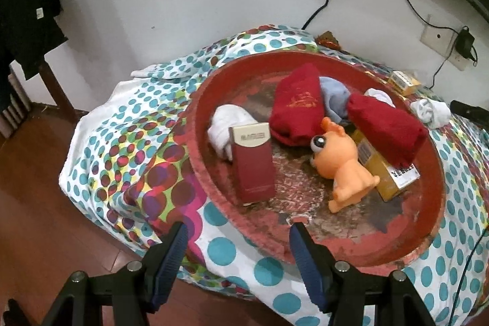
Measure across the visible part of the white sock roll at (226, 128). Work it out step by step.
Actual size ≈ 5.1 cm
Endpoints: (213, 148), (242, 107)
Size in pixels = √((242 − 213)² + (148 − 107)²) = 50 px
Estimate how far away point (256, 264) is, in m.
0.155
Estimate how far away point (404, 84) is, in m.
0.291
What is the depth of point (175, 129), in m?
0.236
